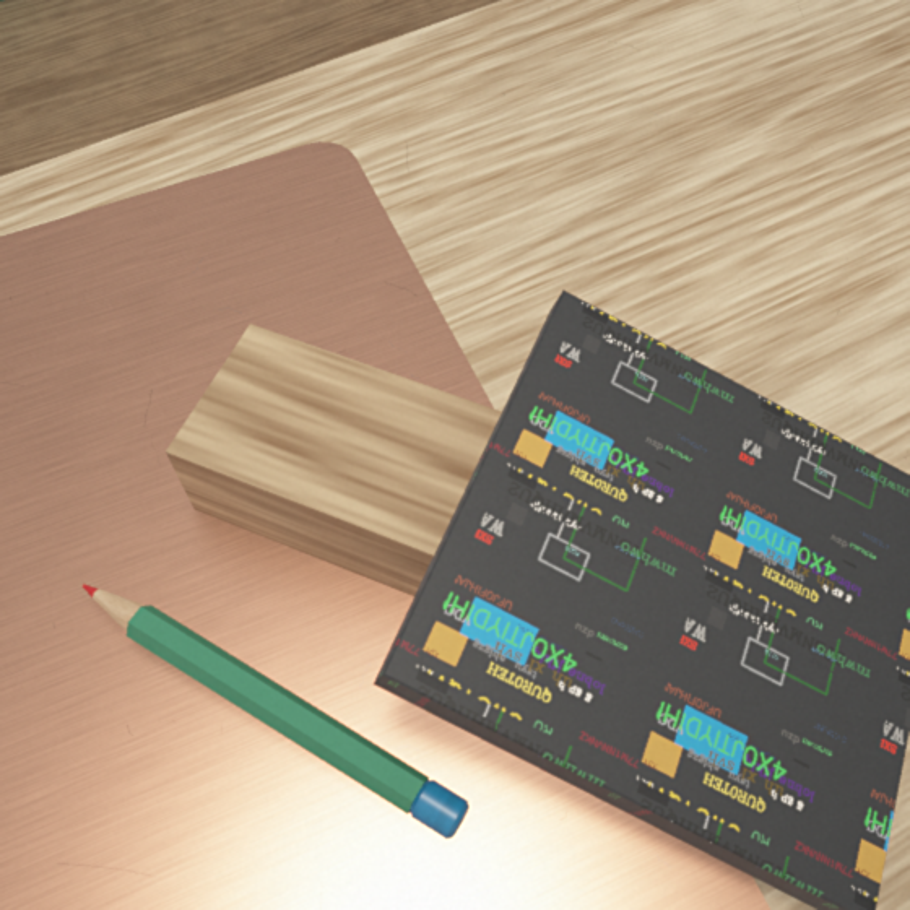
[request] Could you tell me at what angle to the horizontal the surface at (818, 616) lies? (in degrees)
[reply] 16
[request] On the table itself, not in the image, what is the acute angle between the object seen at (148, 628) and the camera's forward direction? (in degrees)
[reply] 59
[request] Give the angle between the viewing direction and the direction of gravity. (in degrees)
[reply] 31
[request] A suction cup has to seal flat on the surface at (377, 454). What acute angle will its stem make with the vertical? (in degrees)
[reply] 0
